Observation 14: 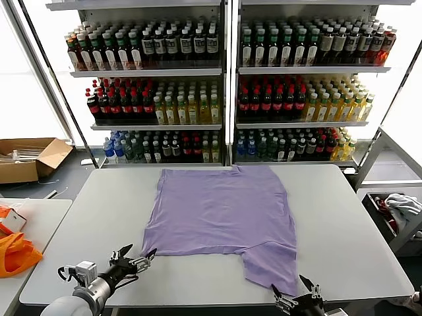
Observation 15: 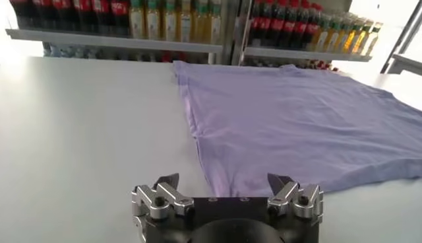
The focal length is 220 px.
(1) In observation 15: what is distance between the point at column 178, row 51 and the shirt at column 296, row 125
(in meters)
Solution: about 0.961 m
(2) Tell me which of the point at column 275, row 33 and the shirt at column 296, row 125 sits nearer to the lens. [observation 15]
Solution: the shirt at column 296, row 125
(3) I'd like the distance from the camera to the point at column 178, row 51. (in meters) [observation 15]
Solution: about 1.191 m
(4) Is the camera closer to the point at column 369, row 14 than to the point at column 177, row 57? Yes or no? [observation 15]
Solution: no
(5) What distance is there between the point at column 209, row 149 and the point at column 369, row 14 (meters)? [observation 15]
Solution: about 1.663 m
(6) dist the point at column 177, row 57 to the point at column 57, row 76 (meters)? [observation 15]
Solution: about 0.840 m
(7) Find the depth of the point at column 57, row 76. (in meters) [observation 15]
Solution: about 0.409 m
